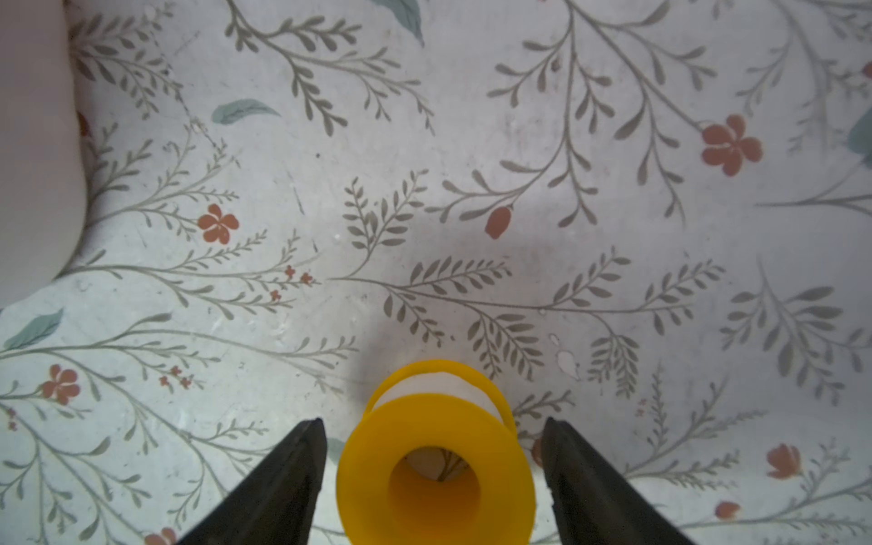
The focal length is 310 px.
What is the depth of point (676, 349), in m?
0.106
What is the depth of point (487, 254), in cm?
10.9
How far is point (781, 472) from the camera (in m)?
0.106
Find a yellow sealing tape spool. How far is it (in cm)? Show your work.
Pixel: (398, 507)
Edge pixels: (343, 452), (523, 452)
Span in pixels = 523 − 343 = 180 px
True span ≈ 4.7 cm
Depth = focal length × true span / span in pixels = 310 × 4.7 / 180 = 8.1 cm
